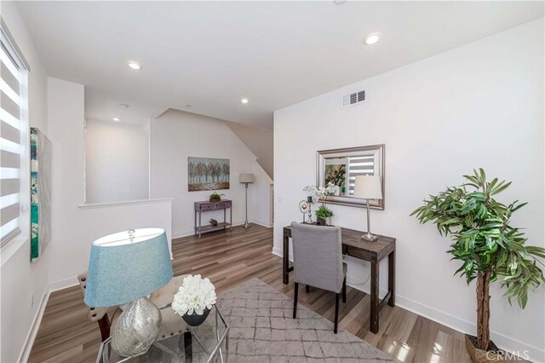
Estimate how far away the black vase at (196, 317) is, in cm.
127.7
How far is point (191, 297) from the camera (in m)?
1.215
